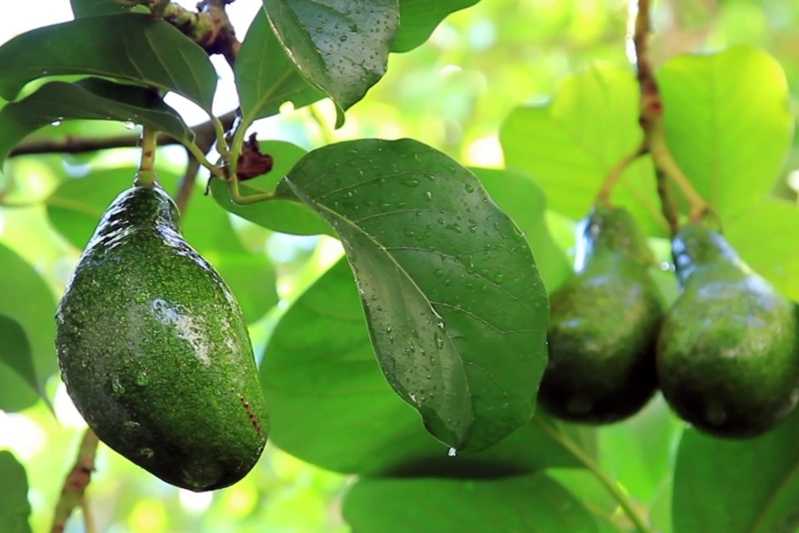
How wide does the green avocado near 161,349 measure (cm)? Tell me briefly.
That'd be about 6.6 cm.
Hey, which is nearer the camera, the green leaf near 362,399 or the green avocado near 161,349? Tell me briefly.
The green avocado is the nearer one.
Length of the green avocado near 161,349 (longest side) (cm)? Tell me briefly.
10.6 cm.
